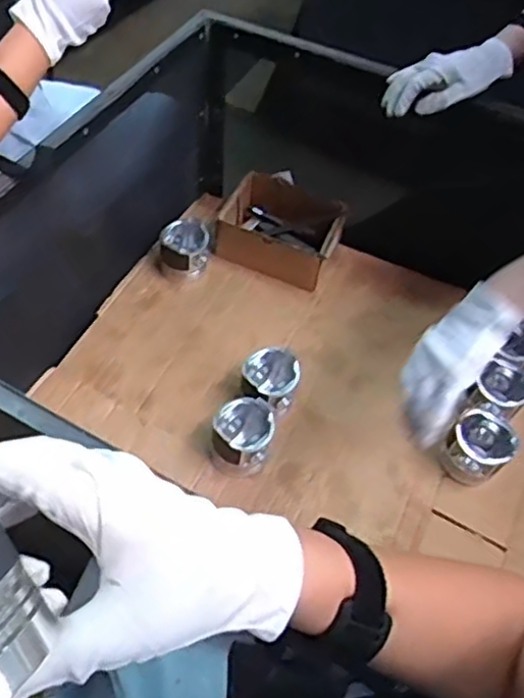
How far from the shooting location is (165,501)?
34.8 centimetres

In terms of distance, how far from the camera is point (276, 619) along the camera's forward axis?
0.34 m

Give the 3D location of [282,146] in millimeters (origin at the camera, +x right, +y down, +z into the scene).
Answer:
(47, -459, 1530)

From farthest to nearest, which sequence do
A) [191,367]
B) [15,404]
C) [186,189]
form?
1. [186,189]
2. [191,367]
3. [15,404]

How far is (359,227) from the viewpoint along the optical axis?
1.36 m

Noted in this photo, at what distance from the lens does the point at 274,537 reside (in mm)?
365

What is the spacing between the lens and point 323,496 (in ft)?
2.99

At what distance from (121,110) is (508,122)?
0.54 m

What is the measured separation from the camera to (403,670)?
16.15 inches

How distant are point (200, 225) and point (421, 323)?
40.4cm

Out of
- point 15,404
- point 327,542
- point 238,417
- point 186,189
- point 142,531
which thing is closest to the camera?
point 142,531

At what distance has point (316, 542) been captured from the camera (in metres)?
0.39

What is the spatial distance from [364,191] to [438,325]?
2.974 ft

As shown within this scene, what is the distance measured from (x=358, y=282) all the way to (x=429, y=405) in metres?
0.53

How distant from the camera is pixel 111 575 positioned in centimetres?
30.7

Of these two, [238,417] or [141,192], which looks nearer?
[238,417]

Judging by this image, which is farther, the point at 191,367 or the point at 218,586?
the point at 191,367

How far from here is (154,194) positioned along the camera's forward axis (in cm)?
116.2

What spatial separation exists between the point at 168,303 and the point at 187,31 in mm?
439

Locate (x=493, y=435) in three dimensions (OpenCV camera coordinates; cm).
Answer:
(31.7, 11.6, 99.4)

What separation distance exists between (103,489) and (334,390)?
0.77 meters

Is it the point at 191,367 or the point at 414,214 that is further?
the point at 414,214

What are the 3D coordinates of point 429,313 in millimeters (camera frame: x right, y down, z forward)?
(274, -62, 1161)
